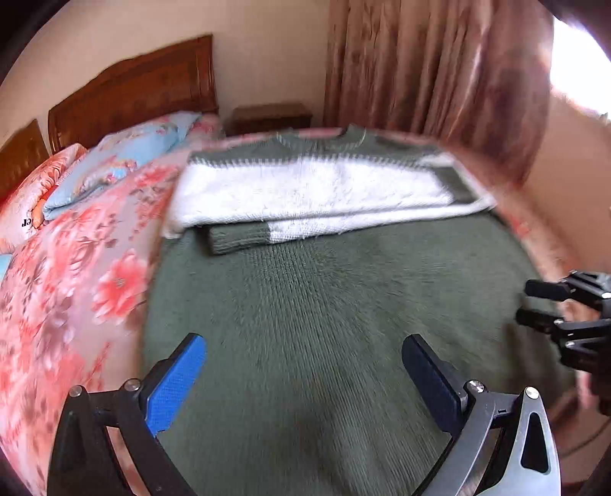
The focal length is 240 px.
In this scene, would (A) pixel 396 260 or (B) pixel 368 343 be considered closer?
(B) pixel 368 343

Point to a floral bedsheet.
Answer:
(76, 286)

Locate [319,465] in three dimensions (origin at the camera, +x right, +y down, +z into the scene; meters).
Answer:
(0.009, 0.111, 0.096)

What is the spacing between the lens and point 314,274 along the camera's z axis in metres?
0.178

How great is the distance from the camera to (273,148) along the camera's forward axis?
0.311m

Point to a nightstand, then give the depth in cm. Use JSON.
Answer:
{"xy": [267, 114], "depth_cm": 117.6}

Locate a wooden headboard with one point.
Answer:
(133, 91)

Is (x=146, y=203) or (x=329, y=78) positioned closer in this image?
(x=146, y=203)

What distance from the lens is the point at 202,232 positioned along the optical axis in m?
0.198

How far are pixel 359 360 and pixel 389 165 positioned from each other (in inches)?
9.48

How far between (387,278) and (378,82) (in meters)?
0.948

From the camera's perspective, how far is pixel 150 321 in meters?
0.141

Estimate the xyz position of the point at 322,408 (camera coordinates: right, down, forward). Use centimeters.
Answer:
(1.1, 8.3, 11.9)

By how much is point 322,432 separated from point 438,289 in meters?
0.139

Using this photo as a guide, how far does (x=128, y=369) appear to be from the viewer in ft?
0.423

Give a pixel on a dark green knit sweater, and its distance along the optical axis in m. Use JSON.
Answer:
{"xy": [343, 305], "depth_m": 0.162}

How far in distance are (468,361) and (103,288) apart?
1.068ft

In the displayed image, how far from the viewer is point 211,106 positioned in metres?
1.170

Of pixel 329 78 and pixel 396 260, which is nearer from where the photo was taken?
pixel 396 260

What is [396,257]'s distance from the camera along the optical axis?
0.190m

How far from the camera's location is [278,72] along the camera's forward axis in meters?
1.163
